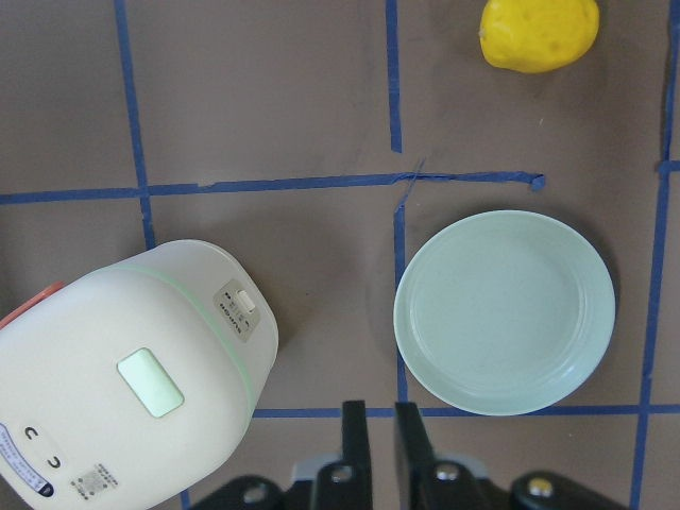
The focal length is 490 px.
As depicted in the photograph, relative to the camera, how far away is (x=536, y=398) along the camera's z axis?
0.478 meters

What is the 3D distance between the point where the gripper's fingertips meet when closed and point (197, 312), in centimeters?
20.5

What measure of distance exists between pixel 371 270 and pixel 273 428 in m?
0.202

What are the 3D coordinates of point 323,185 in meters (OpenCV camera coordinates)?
(-0.018, -0.065, 0.465)

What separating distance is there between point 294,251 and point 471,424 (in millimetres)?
253

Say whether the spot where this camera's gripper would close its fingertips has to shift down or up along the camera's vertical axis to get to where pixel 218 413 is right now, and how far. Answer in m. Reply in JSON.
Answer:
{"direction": "down", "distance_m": 0.047}

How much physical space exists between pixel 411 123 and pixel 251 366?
25.3 cm

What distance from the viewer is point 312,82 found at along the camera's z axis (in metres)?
0.445

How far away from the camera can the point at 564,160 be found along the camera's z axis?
0.445 metres

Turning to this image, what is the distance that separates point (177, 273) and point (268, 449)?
0.880 ft

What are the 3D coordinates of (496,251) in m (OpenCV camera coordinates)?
(0.143, -0.003, 0.459)

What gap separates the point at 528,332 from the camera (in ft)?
1.557

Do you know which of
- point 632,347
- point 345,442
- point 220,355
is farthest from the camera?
point 632,347

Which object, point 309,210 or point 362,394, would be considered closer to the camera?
point 309,210

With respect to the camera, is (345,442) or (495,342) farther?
(495,342)

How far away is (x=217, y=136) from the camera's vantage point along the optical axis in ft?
1.514

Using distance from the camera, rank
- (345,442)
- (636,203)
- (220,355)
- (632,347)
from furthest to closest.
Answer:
1. (632,347)
2. (636,203)
3. (220,355)
4. (345,442)

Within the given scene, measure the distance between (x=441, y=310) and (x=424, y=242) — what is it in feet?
0.221

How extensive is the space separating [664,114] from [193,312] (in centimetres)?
42.5

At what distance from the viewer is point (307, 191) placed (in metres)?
0.467

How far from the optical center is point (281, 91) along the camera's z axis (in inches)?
17.65

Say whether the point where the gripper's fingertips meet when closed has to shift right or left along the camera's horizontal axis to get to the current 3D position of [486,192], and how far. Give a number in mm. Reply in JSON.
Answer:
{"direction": "right", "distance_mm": 121}

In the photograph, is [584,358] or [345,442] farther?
[584,358]

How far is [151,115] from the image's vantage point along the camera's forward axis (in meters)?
0.460

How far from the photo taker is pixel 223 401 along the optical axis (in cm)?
32.7

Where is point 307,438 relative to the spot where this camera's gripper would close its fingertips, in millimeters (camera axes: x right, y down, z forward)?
(-48, 137, 364)

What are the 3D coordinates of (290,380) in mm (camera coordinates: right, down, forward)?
(-53, 130, 511)
